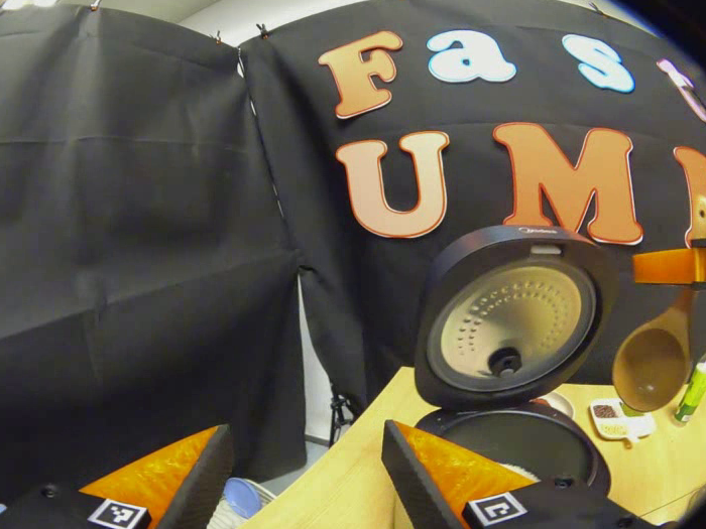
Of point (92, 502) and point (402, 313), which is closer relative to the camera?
point (92, 502)

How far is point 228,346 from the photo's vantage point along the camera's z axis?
0.790m

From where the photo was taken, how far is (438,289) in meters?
0.296

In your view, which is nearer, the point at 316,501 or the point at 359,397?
the point at 316,501

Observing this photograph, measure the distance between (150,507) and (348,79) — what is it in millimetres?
1097

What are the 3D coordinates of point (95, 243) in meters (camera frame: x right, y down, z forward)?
(-0.470, -0.060, 0.459)

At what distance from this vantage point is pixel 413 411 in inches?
24.43

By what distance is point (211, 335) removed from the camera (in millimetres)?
718

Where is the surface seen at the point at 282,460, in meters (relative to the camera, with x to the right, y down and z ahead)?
(-0.266, 0.951, 1.118)

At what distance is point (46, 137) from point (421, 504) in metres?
0.746

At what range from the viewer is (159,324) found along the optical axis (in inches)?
22.53

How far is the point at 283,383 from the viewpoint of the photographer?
3.667 ft

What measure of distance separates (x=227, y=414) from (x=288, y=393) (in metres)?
0.369

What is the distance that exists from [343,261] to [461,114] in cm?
65.1

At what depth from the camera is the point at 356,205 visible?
96.2 centimetres

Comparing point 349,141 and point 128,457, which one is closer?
point 128,457

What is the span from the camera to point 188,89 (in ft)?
2.350

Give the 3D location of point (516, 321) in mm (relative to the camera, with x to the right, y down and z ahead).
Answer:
(189, 67, 330)

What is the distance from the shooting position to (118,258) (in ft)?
1.658

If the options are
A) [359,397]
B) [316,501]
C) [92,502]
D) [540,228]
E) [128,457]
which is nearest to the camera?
[92,502]

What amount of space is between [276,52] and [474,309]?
121.9cm

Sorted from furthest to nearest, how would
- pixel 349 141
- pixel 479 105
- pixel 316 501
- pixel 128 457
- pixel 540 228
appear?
pixel 349 141, pixel 479 105, pixel 128 457, pixel 316 501, pixel 540 228

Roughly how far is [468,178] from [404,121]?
0.824 ft
